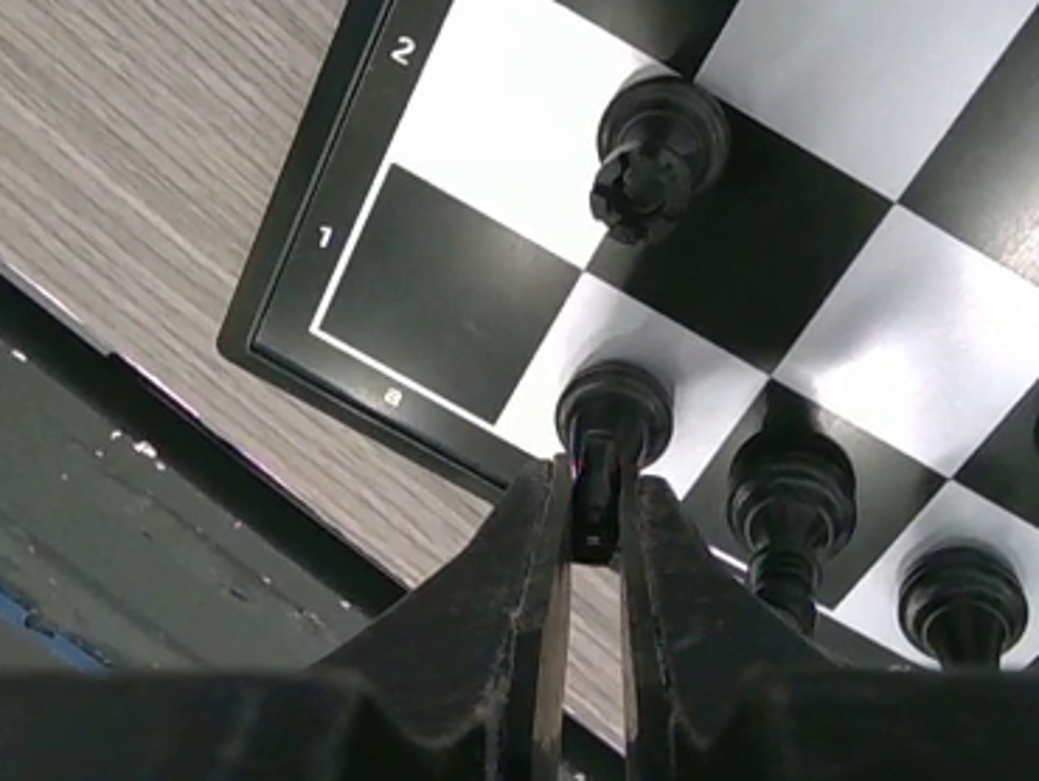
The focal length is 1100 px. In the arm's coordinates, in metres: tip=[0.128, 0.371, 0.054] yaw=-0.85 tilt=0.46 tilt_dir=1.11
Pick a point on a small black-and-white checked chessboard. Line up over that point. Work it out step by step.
Small black-and-white checked chessboard: pixel (1006, 181)
Spot straight below the gripper: (594, 492)
Gap right in the image ~ 0.051 m
Gap up in the image ~ 0.041 m
Image right, in the arm's axes = (cos(yaw), sin(yaw)) = (cos(-0.85), sin(-0.85)) = (0.660, -0.751)
Image up, in the arm's axes = (-sin(yaw), cos(yaw)) = (0.751, 0.660)
Move = gap right * image right + gap up * image up = 0.051 * (0.660, -0.751) + 0.041 * (0.751, 0.660) = (0.064, -0.011) m
New position = tip + move = (0.128, 0.371) + (0.064, -0.011) = (0.192, 0.360) m
Length of the move = sqrt(0.064**2 + (-0.011)**2) = 0.065 m
Lined up to begin with (within 0.02 m)? 0.065 >= 0.02, so no
